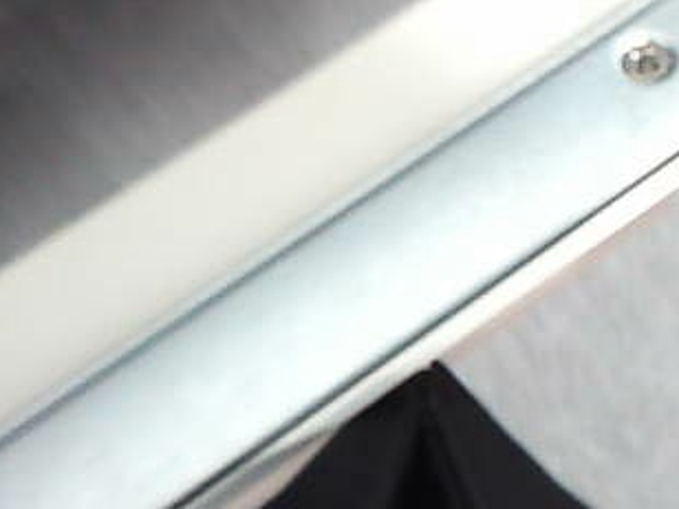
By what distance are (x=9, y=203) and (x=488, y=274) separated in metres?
0.155

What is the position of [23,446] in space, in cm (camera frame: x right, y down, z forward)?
(-3.9, 2.4, 13.1)

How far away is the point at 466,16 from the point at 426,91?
14 mm

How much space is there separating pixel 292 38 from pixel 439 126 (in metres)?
0.120

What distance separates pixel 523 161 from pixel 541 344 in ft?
0.416

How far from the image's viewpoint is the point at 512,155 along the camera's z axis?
0.127 meters

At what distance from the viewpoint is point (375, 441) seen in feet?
0.349

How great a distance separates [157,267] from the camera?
138 millimetres

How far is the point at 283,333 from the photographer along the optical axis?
0.413 ft

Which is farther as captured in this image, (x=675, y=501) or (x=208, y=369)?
(x=675, y=501)

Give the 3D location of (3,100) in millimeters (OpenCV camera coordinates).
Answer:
(-79, -37, 242)

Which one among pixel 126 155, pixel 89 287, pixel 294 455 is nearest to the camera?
pixel 294 455

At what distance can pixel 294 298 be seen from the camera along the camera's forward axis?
0.419 ft

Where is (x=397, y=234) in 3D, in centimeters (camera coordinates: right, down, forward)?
(0.7, -0.3, 12.7)

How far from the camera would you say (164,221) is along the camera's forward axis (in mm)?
141

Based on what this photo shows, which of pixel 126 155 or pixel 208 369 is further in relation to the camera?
pixel 126 155

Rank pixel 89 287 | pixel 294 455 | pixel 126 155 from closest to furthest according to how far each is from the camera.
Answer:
pixel 294 455, pixel 89 287, pixel 126 155

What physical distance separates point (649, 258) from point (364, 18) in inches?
3.66

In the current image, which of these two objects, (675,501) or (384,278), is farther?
(675,501)

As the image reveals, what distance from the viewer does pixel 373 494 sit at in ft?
0.314

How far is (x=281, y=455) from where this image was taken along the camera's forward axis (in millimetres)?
120

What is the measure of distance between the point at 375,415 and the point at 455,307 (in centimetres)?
1.7

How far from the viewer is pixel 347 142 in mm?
137
